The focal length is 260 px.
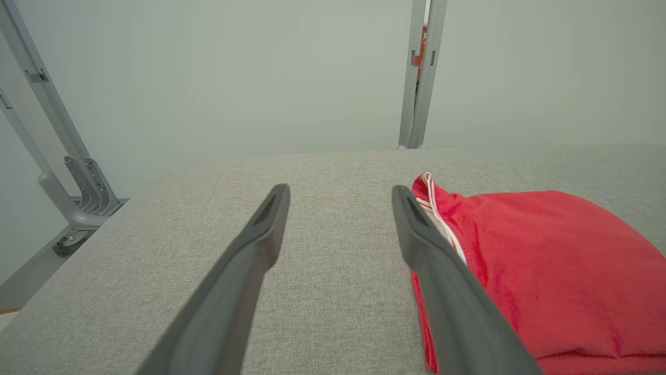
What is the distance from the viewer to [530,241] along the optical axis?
0.695ft

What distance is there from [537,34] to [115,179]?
1312mm

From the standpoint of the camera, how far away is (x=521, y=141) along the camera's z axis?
0.761 meters

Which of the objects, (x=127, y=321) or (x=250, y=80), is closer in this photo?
(x=127, y=321)

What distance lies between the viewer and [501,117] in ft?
2.383

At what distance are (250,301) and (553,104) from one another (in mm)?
948

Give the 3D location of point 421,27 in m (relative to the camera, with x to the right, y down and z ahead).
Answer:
(0.215, -0.370, 0.610)

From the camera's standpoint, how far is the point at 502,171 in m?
0.371

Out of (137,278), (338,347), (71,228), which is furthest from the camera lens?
(71,228)

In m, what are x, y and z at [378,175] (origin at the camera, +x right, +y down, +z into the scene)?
(0.066, -0.006, 0.371)

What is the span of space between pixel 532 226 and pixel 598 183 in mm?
222

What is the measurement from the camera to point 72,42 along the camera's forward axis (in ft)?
1.991

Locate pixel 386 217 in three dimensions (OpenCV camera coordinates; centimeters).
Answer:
(6.2, 4.4, 29.0)

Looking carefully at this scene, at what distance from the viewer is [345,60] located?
2.120ft

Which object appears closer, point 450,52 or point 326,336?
point 326,336

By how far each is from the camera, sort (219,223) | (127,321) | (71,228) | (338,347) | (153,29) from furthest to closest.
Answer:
(71,228), (153,29), (219,223), (127,321), (338,347)

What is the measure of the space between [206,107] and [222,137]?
94 mm

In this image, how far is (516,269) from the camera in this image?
0.630 feet

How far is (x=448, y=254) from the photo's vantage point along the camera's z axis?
0.249 ft

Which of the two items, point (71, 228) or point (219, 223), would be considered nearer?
point (219, 223)

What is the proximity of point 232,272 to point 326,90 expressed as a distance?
0.674m

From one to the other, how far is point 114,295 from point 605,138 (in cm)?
121.3

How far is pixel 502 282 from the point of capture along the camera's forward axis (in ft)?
0.603
